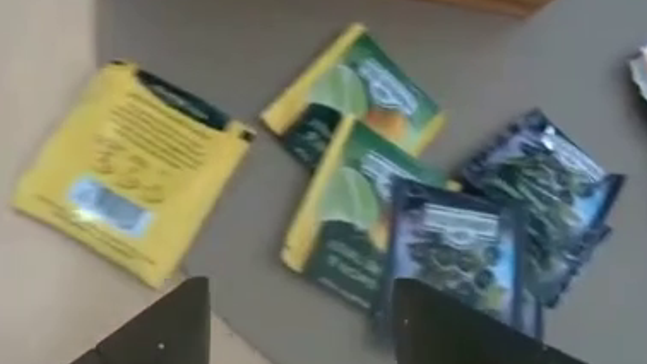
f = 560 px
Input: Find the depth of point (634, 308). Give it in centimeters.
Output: That's 30.7 centimeters.
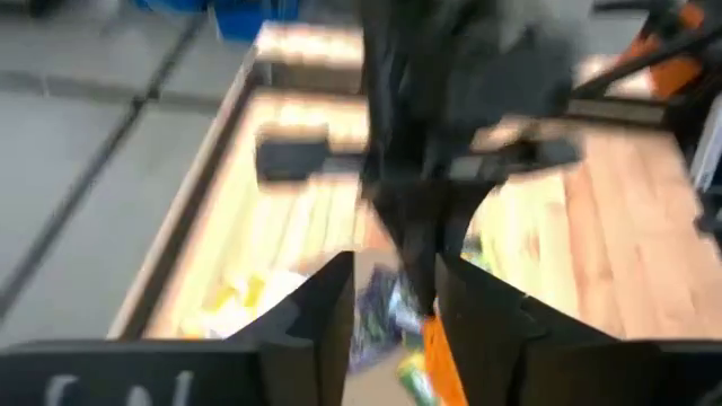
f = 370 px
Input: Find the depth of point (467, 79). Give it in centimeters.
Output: That's 13.9 centimeters.
